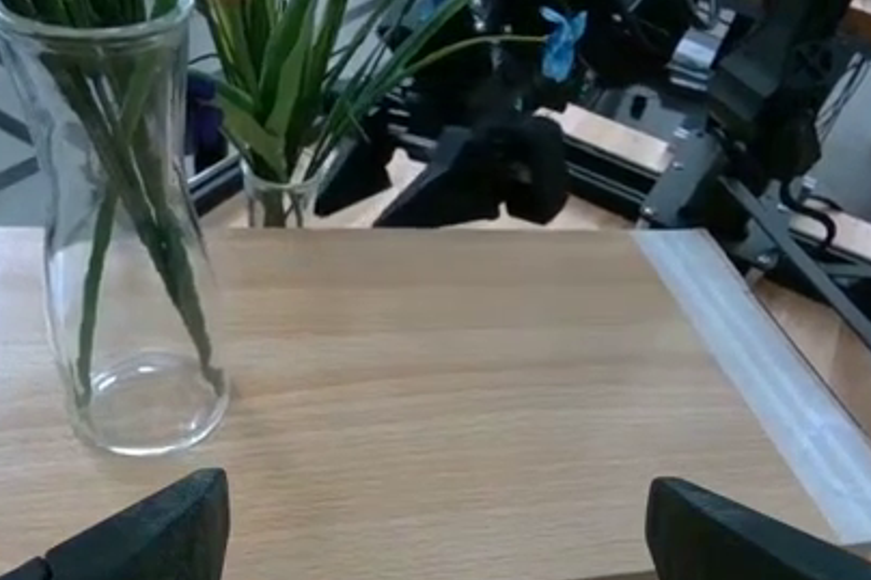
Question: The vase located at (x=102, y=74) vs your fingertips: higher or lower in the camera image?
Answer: The vase located at (x=102, y=74) is higher in the camera image.

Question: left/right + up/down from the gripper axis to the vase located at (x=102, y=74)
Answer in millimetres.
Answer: Shift 75 mm left and 69 mm up.

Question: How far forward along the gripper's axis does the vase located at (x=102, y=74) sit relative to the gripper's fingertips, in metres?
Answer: Approx. 0.075 m.

